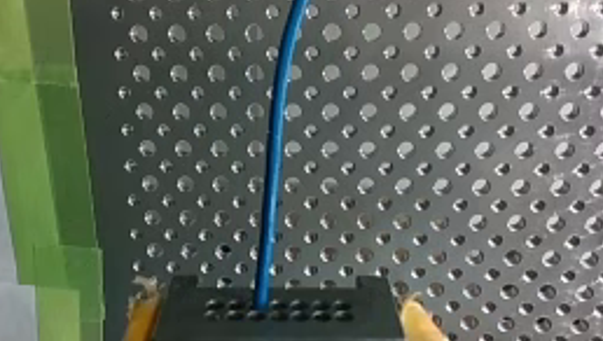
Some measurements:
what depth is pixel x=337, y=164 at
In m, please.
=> 0.382 meters from the camera.
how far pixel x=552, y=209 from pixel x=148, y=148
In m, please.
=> I'd say 0.221 meters.
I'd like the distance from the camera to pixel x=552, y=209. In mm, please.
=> Roughly 383 millimeters.
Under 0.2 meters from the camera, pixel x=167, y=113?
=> no
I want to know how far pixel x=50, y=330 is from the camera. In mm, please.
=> Maybe 415 millimeters.
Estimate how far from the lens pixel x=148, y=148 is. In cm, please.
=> Roughly 38.6 centimeters from the viewpoint.
